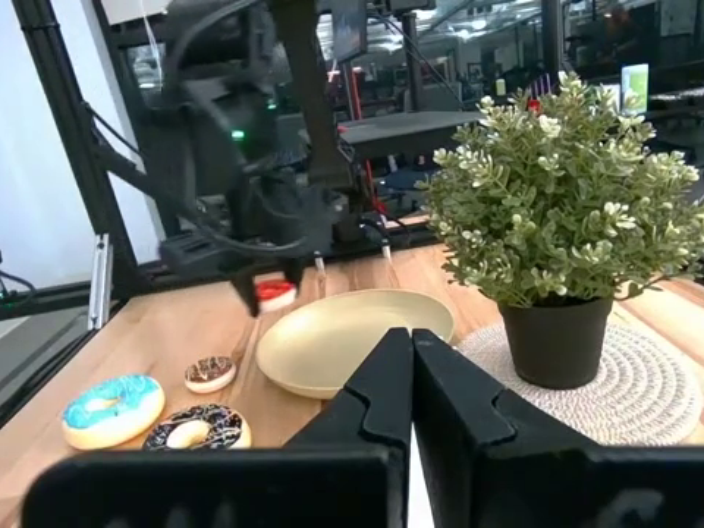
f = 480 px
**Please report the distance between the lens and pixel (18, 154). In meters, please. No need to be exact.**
Around 3.09 m

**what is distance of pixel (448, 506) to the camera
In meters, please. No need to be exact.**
Around 0.07 m

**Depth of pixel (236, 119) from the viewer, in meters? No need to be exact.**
Around 0.34 m

